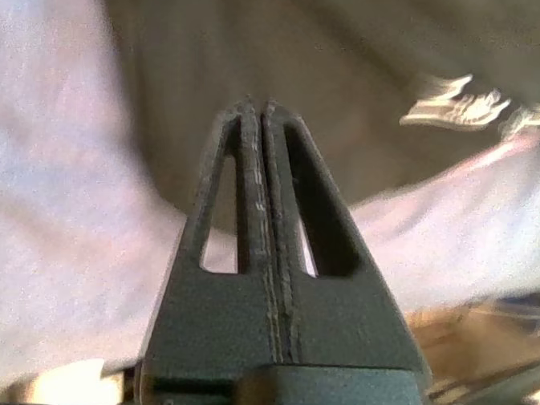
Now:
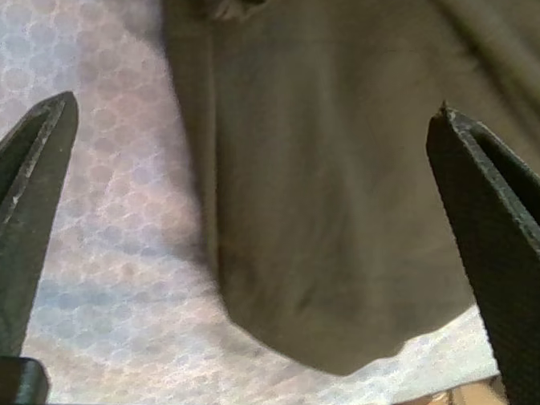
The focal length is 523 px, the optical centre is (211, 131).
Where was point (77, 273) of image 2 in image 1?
[42, 153]
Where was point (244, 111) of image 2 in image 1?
[155, 42]
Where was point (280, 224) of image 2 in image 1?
[186, 127]
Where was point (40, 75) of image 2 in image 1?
[17, 12]
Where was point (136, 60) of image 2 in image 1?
[81, 0]
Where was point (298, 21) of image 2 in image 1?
out of view
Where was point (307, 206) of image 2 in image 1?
[205, 114]
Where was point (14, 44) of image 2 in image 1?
out of view
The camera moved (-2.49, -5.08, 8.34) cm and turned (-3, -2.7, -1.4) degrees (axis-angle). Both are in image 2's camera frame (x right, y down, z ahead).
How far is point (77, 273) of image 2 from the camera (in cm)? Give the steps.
In image 1: (42, 153)
Lens distortion: small
Corrected for the turn = (42, 153) rotated by (3, 2.7, 1.4) degrees = (69, 122)
Parallax in y = 122 − 273 = -151 px
Pixels from centre = 122 − 131 = -9 px
Depth = (focal length × move down − pixels from centre × move ahead) ÷ parallax = (523 × (-5.08) − (-9) × 8.34) ÷ (-151) = (-2656.84 − (-75.06)) ÷ (-151) = -2581.78 ÷ (-151) = 17.1 cm
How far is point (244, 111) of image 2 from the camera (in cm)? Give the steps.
In image 1: (155, 42)
Lens distortion: small
Corrected for the turn = (155, 42) rotated by (3, 2.7, 1.4) degrees = (182, 13)
Parallax in y = 13 − 111 = -98 px
Pixels from centre = 13 − 131 = -118 px
Depth = (focal length × move down − pixels from centre × move ahead) ÷ parallax = (523 × (-5.08) − (-118) × 8.34) ÷ (-98) = (-2656.84 − (-984.12)) ÷ (-98) = -1672.72 ÷ (-98) = 17.1 cm
